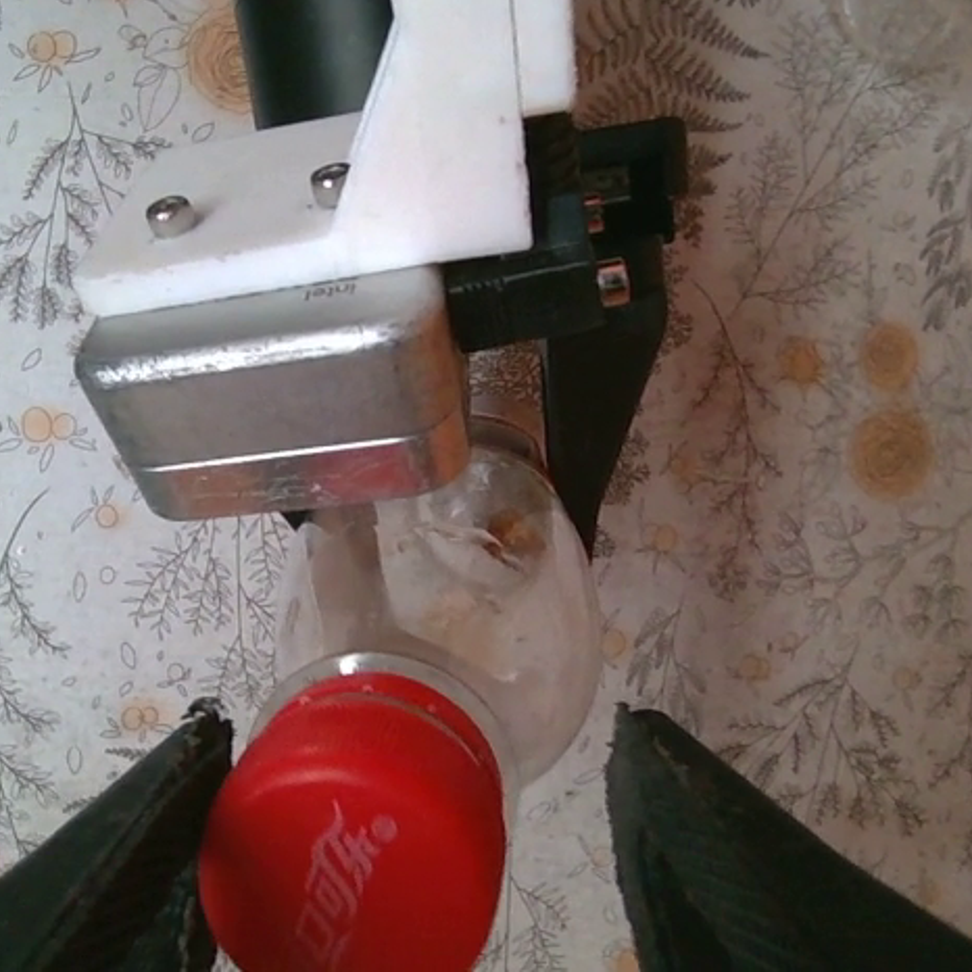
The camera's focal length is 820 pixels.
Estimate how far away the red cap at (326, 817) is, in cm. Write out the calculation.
Physical size: about 2.8 cm
Edge pixels: (209, 817), (503, 817)
Size in pixels = 503 - 209 = 294 px
Distance from the camera = focal length * physical size / size in pixels = 820 * 2.8 / 294 = 7.8 cm
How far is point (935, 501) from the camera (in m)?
0.341
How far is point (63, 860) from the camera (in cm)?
6.1
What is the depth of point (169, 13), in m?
0.300
